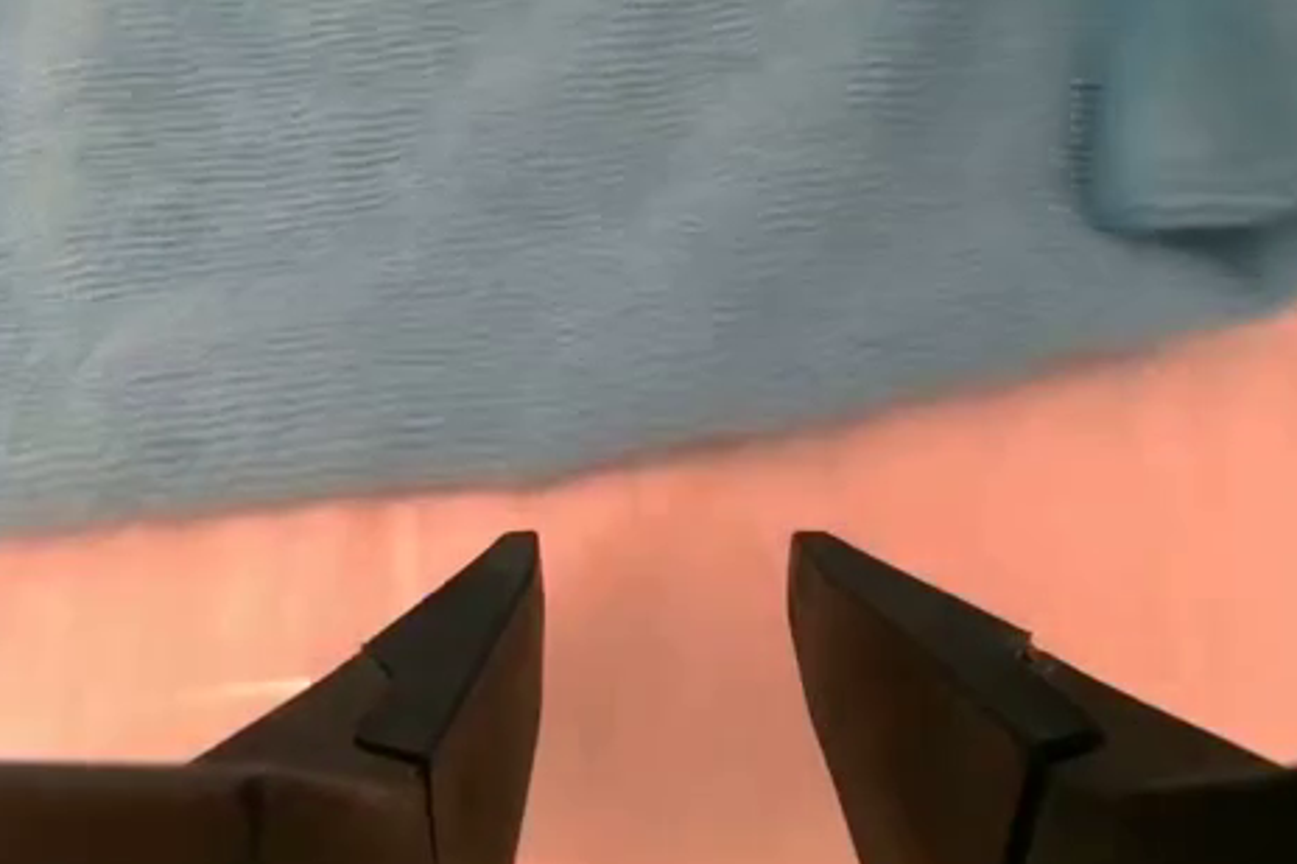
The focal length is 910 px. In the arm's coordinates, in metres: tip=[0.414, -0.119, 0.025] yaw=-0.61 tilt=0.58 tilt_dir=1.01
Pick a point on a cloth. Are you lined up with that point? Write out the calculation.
Cloth: at (208, 213)
Where the gripper would land: (659, 603)
Offset right in the image ≈ -0.073 m
Offset up in the image ≈ 0.062 m
Image right, in the arm's axes = (cos(yaw), sin(yaw)) = (cos(-0.61), sin(-0.61)) = (0.820, -0.573)
Image up, in the arm's axes = (-sin(yaw), cos(yaw)) = (0.573, 0.820)
Move = offset right * image right + offset up * image up = -0.073 * (0.820, -0.573) + 0.062 * (0.573, 0.820) = (-0.024, 0.093) m
Goal = tip + move = (0.414, -0.119) + (-0.024, 0.093) = (0.390, -0.026) m
Distance to move = sqrt((-0.024)^2 + 0.093^2) = 0.096 m
Lined up (within 0.02 m)? 0.096 >= 0.02, so no
